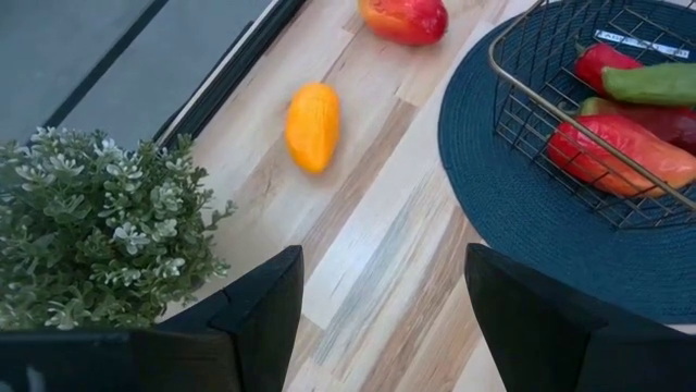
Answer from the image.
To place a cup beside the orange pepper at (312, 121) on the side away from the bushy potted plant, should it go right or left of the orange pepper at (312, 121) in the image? right
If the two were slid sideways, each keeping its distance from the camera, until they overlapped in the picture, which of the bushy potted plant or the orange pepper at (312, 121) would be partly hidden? the orange pepper
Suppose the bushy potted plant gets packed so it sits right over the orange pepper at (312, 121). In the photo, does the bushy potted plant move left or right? right
